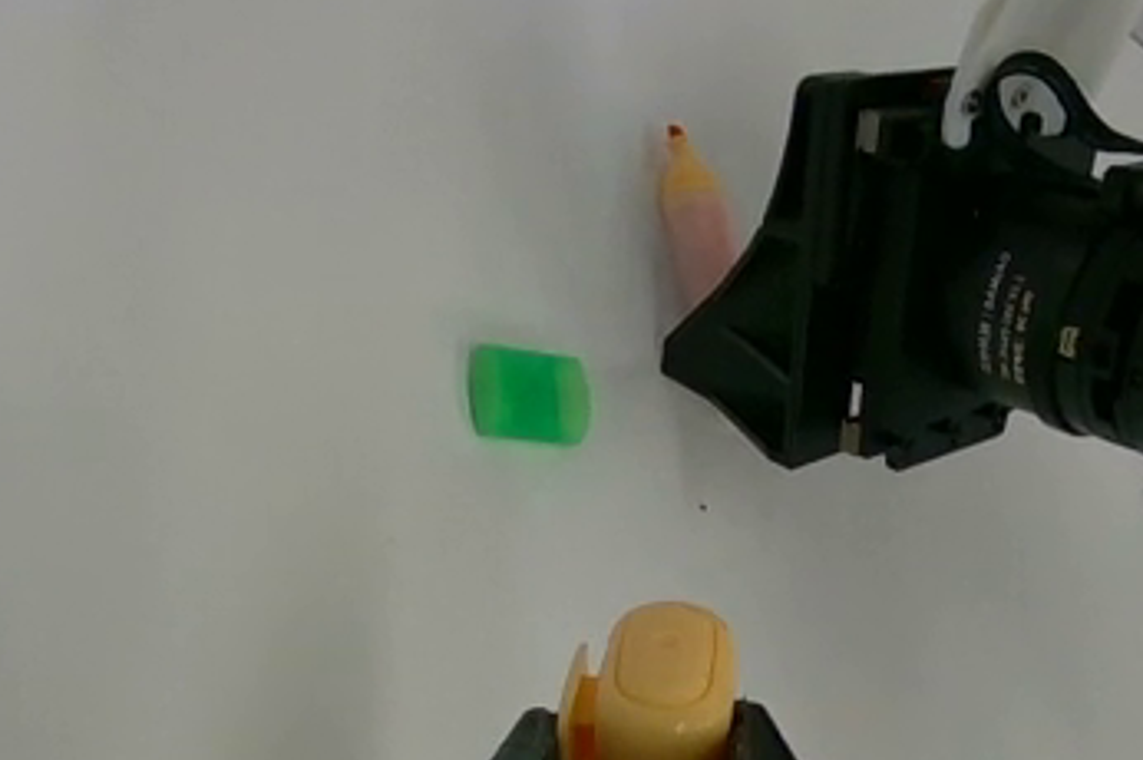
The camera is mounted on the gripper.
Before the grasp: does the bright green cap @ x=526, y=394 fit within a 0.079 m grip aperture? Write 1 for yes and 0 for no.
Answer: 1
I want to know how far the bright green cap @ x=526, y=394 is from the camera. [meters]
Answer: 0.360 m, roughly.
